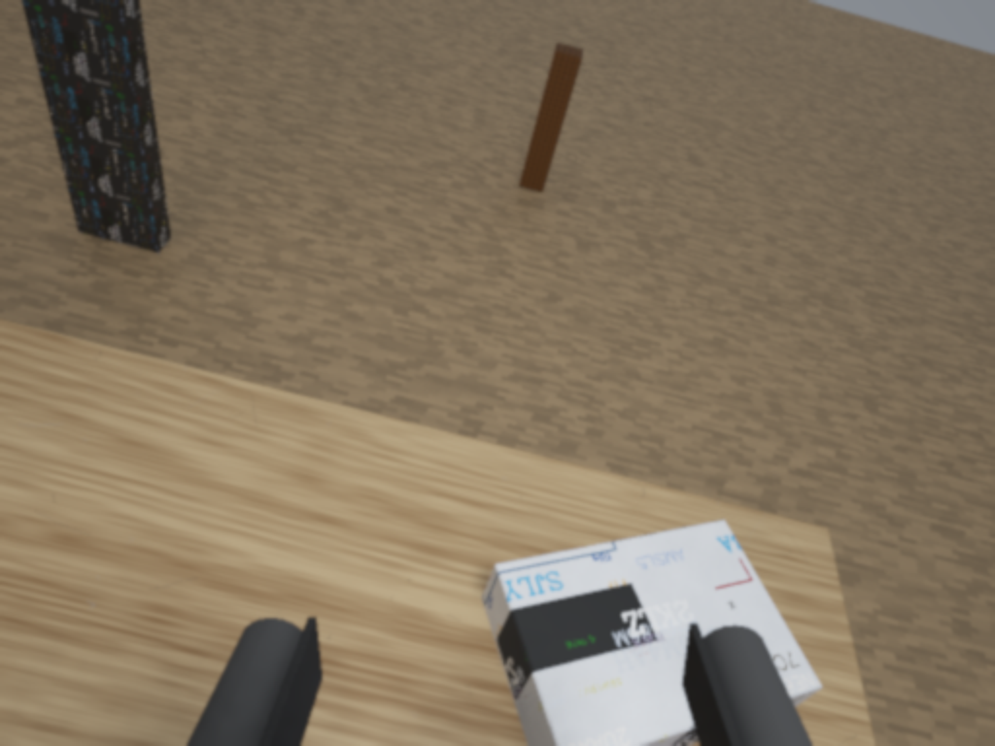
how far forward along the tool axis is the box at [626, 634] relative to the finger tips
131 millimetres.

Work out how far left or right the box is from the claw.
Right: 49 millimetres.

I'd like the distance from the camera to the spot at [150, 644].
279 millimetres.

